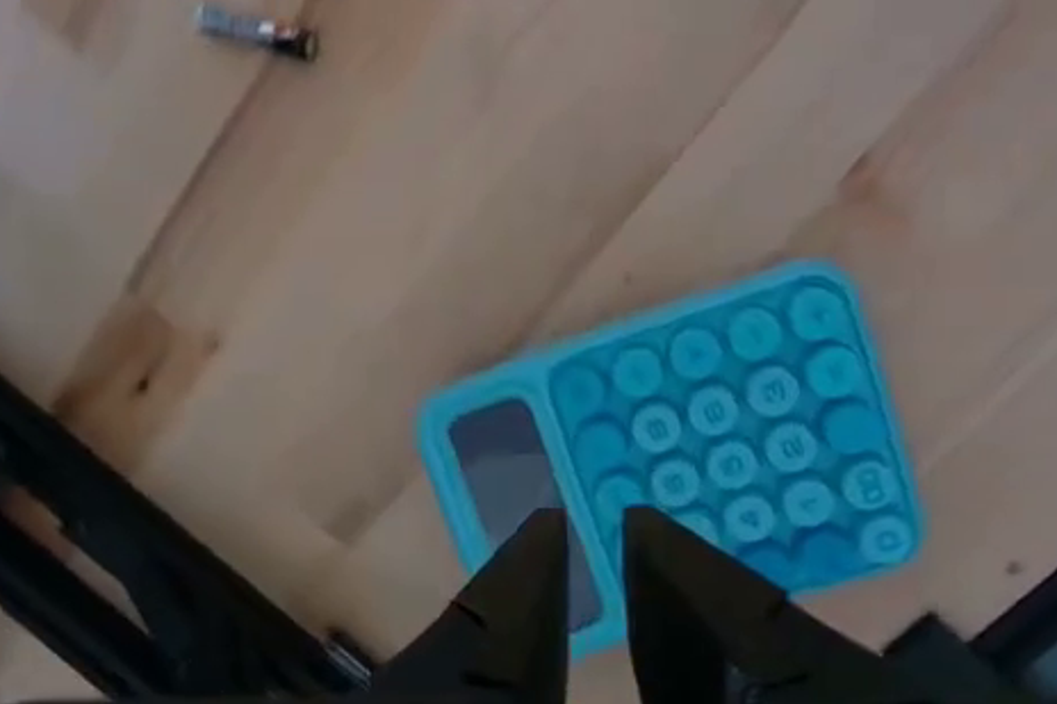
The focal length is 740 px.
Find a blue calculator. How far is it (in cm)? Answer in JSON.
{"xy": [702, 411], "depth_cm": 24.4}
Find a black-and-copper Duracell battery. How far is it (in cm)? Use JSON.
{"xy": [288, 39], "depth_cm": 25.7}
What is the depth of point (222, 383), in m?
0.295
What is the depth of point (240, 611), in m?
0.300
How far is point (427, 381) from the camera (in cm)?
28.2
